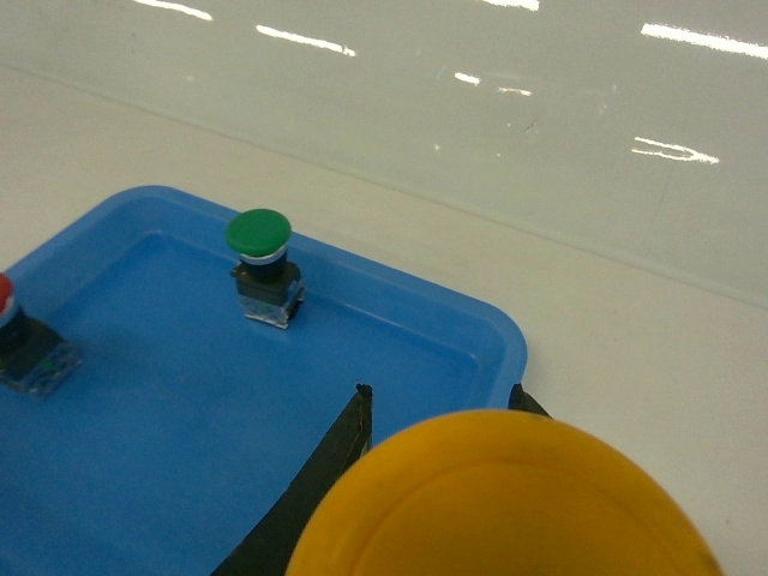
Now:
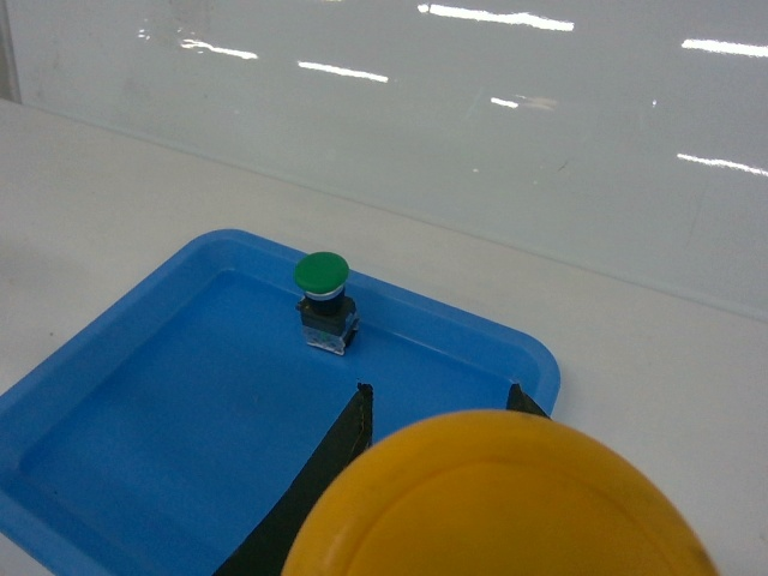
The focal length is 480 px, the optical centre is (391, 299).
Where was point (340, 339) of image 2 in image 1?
[282, 310]
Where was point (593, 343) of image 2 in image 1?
[560, 315]
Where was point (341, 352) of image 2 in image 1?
[284, 325]
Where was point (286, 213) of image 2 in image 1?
[224, 170]
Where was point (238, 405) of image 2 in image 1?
[162, 387]
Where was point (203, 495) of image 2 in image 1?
[117, 494]
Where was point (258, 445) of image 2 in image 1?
[185, 434]
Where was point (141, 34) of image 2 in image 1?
out of view
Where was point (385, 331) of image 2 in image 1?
[335, 302]
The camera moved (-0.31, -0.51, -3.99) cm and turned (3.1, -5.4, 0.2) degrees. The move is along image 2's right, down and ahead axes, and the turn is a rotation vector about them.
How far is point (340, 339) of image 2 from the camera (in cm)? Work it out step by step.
Match in image 1: (282, 310)
Lens distortion: small
Without the rotation = (282, 310) rotated by (-3.1, 5.4, -0.2) degrees = (329, 336)
Shift in x = 329 - 340 = -11 px
Pixels from centre = 329 - 391 = -62 px
Depth = (focal length × move right - pixels from centre × move ahead) / shift = (480 × (-0.31) - (-62) × (-3.99)) / (-11) = (-148.8 - 247.38) / (-11) = -396.18 / (-11) = 36.0 cm
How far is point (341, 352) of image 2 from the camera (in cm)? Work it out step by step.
Match in image 1: (284, 325)
Lens distortion: small
Without the rotation = (284, 325) rotated by (-3.1, 5.4, -0.2) degrees = (330, 351)
Shift in x = 330 - 341 = -11 px
Pixels from centre = 330 - 391 = -61 px
Depth = (focal length × move right - pixels from centre × move ahead) / shift = (480 × (-0.31) - (-61) × (-3.99)) / (-11) = (-148.8 - 243.39) / (-11) = -392.19 / (-11) = 35.7 cm
